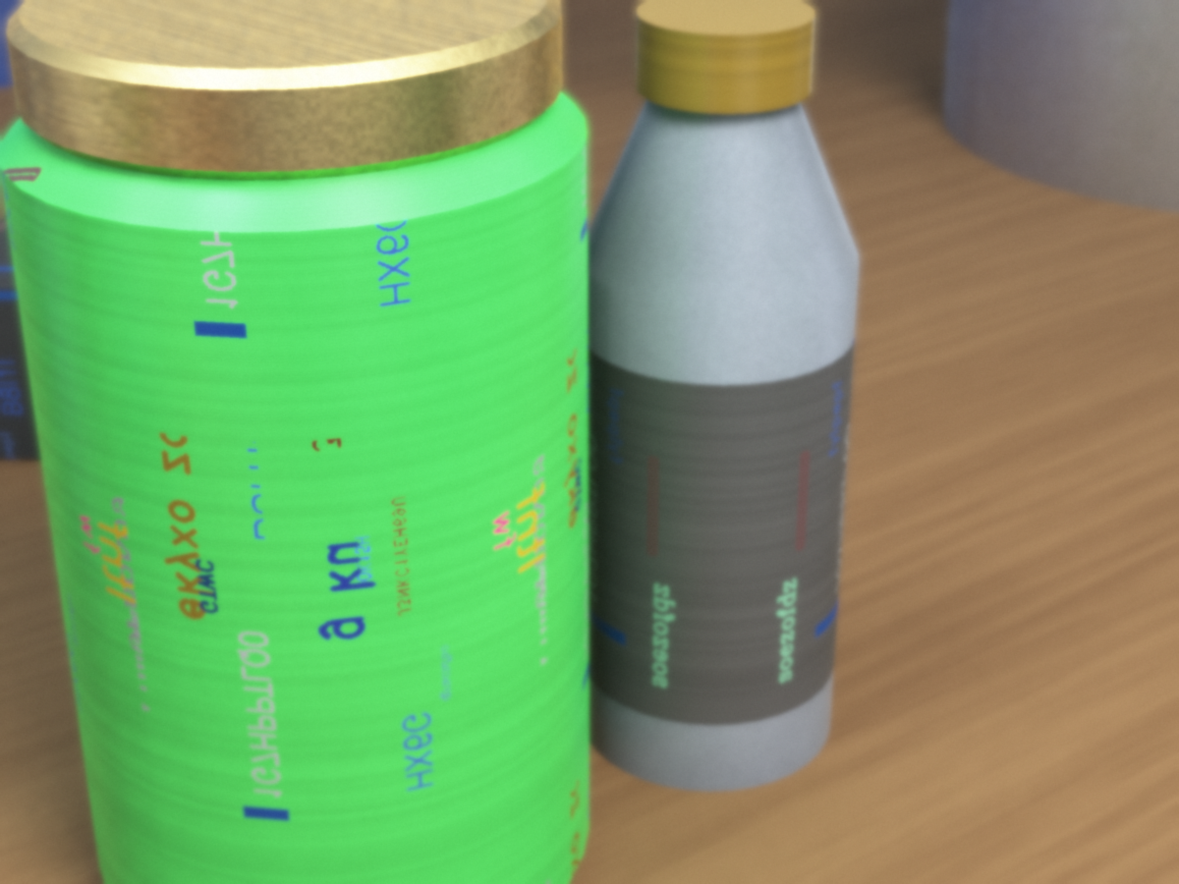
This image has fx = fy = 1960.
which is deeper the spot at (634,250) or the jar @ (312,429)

the spot at (634,250)

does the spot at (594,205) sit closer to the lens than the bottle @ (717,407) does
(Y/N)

N

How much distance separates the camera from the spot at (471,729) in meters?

roughly 0.299 metres

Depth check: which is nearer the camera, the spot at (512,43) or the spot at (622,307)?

the spot at (512,43)

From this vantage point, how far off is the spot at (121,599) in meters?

roughly 0.289 metres

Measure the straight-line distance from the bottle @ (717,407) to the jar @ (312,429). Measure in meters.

roughly 0.088 metres

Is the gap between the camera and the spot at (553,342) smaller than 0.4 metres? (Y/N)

Y

